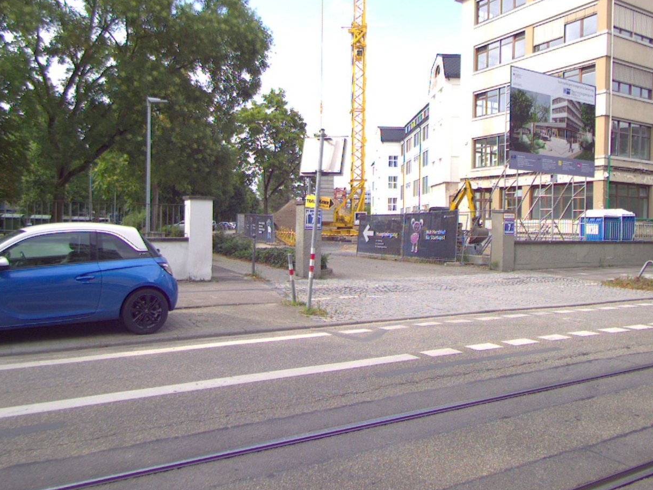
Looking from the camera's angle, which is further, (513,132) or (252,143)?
(252,143)

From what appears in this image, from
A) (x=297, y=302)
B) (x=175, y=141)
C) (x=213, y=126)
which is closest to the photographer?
(x=297, y=302)

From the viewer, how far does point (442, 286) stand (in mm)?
13330

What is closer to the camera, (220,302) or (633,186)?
(220,302)

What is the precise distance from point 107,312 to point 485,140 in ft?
149

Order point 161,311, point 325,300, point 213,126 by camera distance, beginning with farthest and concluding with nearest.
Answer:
point 213,126
point 325,300
point 161,311

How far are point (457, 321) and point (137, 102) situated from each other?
12215 millimetres

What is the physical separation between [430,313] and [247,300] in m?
3.37

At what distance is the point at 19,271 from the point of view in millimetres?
6452

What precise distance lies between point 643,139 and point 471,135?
12.7 m

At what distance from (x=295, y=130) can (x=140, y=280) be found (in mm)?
36224

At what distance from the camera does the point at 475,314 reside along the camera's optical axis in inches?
371

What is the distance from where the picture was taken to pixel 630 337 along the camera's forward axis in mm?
7423

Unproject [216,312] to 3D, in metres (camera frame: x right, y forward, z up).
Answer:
(-1.81, 8.65, -1.07)

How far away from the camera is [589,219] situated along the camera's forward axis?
23.1 metres

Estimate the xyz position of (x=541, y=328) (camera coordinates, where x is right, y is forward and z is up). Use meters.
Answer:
(3.17, 7.97, -1.18)

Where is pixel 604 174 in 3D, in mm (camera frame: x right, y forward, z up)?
(18702, 36022, 4574)

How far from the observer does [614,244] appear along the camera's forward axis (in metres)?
21.4

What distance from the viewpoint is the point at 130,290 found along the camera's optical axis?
7.14 m

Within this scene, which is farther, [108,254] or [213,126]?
[213,126]

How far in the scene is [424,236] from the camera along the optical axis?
21.2 m

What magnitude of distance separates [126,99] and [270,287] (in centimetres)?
854

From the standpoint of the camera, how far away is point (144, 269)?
7.27 metres
